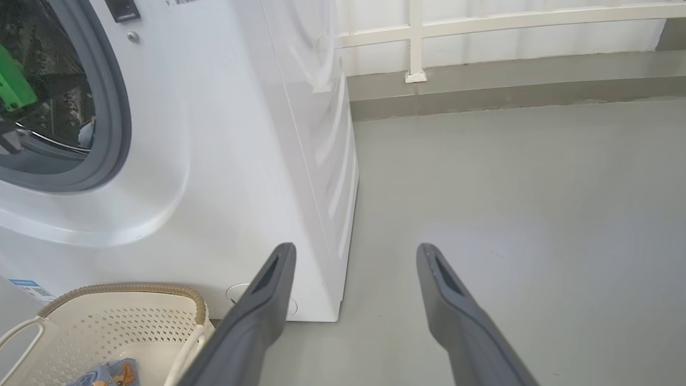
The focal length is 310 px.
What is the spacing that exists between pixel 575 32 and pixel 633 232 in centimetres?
73.0

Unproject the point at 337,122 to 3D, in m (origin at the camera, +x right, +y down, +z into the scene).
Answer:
(-0.009, -0.111, 0.483)

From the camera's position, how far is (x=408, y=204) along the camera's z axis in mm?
635

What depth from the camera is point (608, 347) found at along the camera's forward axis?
1.196 ft

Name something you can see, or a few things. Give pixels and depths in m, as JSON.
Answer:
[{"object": "washing machine", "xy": [228, 135], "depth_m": 0.252}]

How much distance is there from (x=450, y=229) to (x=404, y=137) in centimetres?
36.1

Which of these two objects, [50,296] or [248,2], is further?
[50,296]

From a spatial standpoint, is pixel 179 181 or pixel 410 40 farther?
pixel 410 40

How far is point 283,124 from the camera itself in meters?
0.262

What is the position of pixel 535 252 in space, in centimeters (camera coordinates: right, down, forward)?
(32.0, 10.0, 49.3)

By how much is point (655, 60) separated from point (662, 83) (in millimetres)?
127

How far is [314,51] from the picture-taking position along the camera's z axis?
0.362m

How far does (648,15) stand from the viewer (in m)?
0.773

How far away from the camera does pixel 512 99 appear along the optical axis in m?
0.858

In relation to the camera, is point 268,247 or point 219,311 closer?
point 268,247

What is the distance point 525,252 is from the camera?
49.8cm

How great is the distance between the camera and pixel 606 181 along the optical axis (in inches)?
23.10

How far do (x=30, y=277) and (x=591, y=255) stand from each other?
89.6cm
